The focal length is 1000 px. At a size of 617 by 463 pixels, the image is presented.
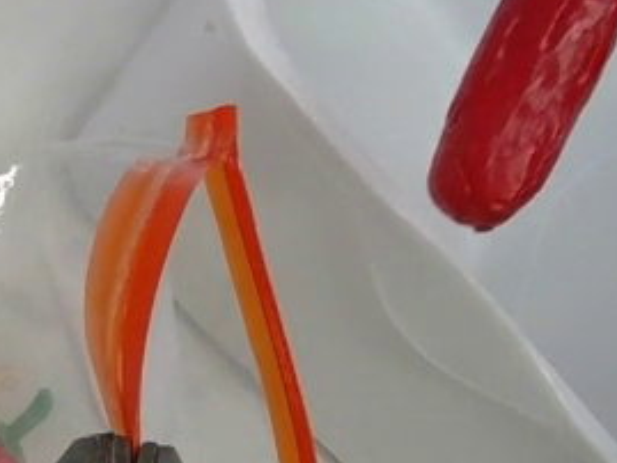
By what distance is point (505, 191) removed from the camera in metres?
0.24

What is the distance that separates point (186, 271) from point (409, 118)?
0.891 feet

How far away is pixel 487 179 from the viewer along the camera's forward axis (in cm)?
24.0

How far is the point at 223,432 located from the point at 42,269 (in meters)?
0.12

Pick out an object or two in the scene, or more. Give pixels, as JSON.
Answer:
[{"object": "zipper", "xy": [246, 237]}]

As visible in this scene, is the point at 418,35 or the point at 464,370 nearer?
the point at 464,370

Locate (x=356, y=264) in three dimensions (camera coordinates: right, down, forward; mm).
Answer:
(16, 13, 373)

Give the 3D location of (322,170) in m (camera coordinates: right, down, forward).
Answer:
(0.003, -0.020, 0.345)

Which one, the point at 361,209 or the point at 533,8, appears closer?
the point at 533,8

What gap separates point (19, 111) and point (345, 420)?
0.20m

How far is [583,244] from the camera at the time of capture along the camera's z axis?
2.055 ft

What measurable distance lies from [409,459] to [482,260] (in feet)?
0.75

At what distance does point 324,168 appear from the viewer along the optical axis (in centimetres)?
34.5

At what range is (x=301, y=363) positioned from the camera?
17.17 inches

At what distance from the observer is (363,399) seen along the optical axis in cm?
43.6

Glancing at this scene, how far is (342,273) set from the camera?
37.9 centimetres

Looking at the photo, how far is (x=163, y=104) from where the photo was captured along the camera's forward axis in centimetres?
37.8

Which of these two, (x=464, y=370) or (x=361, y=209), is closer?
(x=361, y=209)
